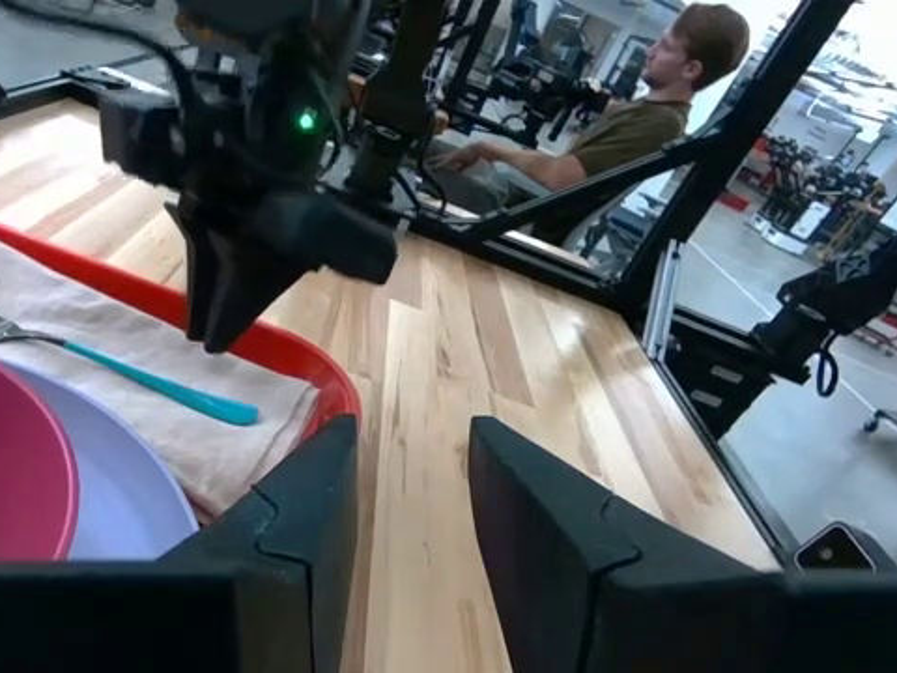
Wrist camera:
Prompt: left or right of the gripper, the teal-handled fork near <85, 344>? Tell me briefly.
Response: Confirmed: left.

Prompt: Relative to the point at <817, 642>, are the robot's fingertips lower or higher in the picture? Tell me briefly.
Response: The robot's fingertips are higher in the picture.

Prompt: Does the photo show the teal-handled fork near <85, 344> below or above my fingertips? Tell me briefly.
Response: The teal-handled fork near <85, 344> appears above the fingertips in the photo.

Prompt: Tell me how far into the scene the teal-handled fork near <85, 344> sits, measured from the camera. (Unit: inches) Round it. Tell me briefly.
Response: Maybe 14 in.

